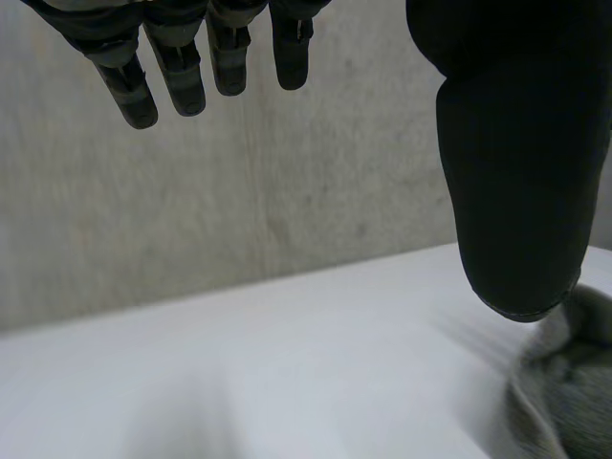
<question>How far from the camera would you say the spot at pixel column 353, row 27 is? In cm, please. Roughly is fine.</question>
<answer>71cm.</answer>
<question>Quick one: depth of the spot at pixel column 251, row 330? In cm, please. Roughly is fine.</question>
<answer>56cm.</answer>
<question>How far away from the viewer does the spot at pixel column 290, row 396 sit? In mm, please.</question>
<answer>406mm.</answer>
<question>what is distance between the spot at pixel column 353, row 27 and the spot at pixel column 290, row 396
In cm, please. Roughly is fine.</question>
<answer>65cm.</answer>
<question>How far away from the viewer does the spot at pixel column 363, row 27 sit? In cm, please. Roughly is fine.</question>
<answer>71cm.</answer>
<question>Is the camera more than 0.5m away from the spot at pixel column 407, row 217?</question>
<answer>Yes.</answer>
